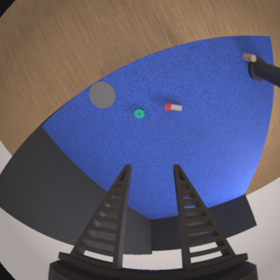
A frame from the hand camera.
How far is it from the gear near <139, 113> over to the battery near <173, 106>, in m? around 0.105 meters
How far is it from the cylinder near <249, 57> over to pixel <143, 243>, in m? around 1.345 meters
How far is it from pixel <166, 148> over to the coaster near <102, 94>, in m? around 0.316 meters
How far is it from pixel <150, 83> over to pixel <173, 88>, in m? around 0.070 meters
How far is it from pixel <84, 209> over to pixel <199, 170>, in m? around 0.634 meters
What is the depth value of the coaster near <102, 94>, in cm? around 36.0 centimeters
